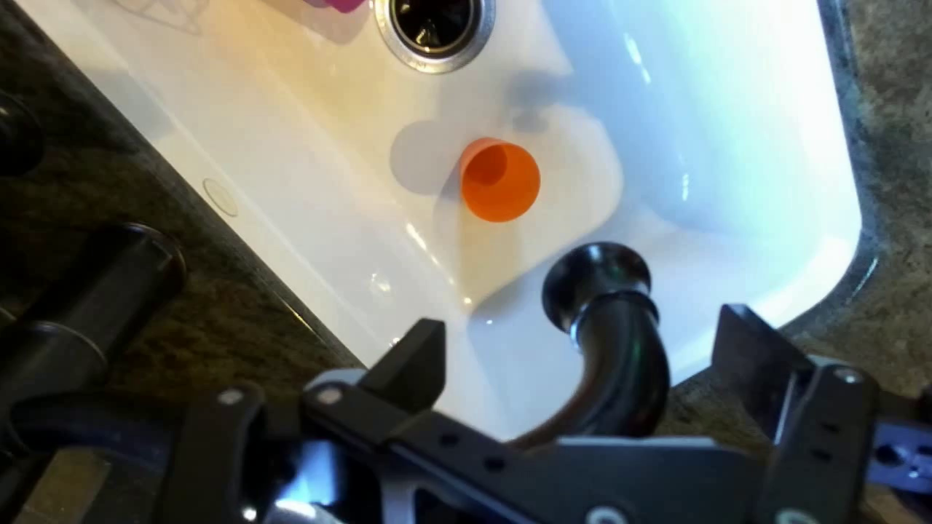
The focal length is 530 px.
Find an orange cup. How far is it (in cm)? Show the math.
Position in the image: (499, 172)
Endpoints: (497, 139), (503, 221)
Apparent size = √((503 − 497)² + (221 − 139)²) = 82 px
Real size ≈ 7.8 cm
Distance = focal length × real size / apparent size = 530 × 7.8 / 82 = 50.4 cm
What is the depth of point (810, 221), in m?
0.44
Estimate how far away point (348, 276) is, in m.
0.47
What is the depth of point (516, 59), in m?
0.53
